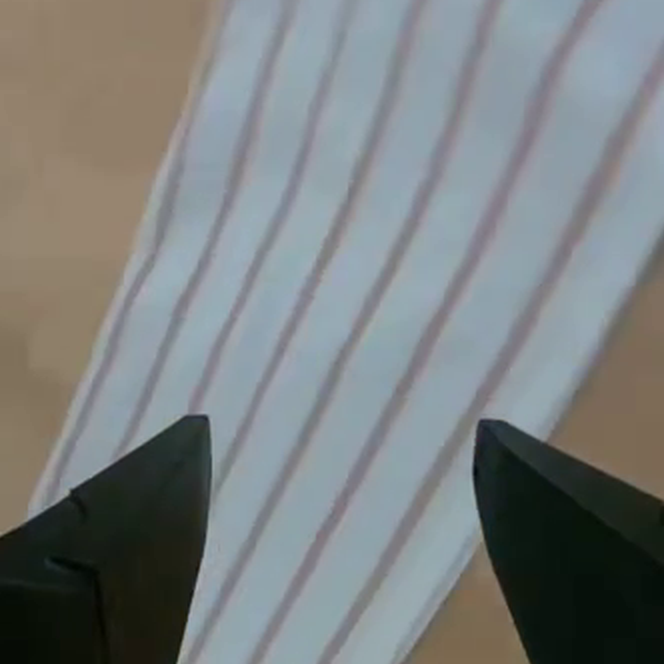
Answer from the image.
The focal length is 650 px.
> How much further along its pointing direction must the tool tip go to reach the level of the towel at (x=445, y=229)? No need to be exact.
Roughly 19 centimetres
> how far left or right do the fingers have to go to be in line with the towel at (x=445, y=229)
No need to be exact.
Right by 6 centimetres
